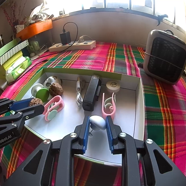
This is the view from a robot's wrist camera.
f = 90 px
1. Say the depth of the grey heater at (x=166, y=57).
The grey heater at (x=166, y=57) lies at roughly 13.8 centimeters from the camera.
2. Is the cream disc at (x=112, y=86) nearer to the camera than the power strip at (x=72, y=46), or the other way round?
Comparing the power strip at (x=72, y=46) with the cream disc at (x=112, y=86), the nearer to the camera is the cream disc.
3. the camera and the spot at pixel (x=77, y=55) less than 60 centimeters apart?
Yes.
